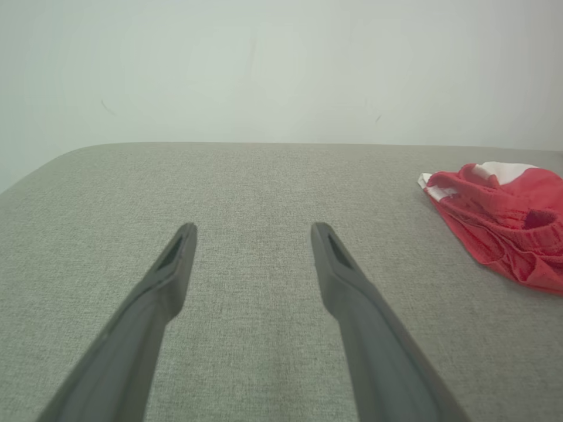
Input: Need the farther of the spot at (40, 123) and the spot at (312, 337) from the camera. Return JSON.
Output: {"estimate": "spot at (40, 123)"}
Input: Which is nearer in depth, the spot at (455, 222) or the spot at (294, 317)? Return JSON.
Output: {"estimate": "spot at (294, 317)"}
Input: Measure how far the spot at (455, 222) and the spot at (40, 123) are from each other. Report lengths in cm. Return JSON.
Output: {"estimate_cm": 82.0}
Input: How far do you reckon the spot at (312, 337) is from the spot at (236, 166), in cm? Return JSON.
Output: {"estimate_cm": 25.1}
